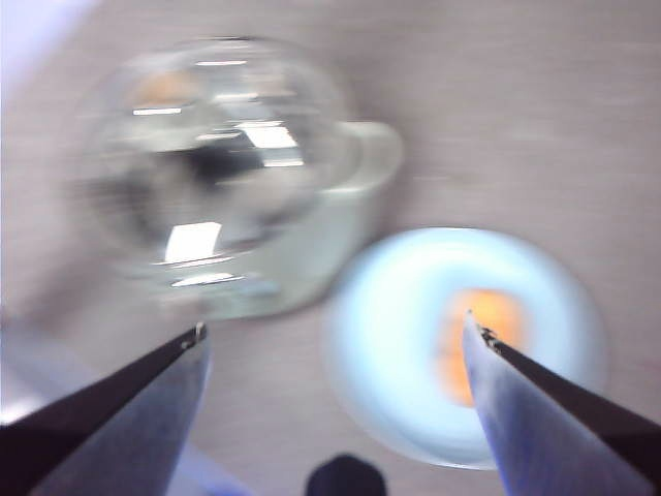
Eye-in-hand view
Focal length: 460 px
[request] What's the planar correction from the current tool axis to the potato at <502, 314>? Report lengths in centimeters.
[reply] right 12.3; down 10.1
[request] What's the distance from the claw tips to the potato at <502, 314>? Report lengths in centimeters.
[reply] 24.9
